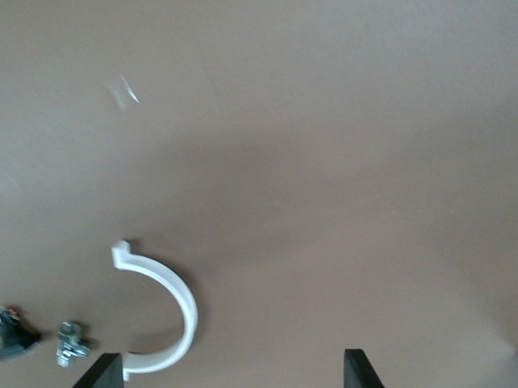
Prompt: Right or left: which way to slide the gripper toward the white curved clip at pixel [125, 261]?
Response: Left.

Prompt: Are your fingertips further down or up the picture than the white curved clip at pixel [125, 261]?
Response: Down.

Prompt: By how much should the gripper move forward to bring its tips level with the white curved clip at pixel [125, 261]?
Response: ~0.274 m.

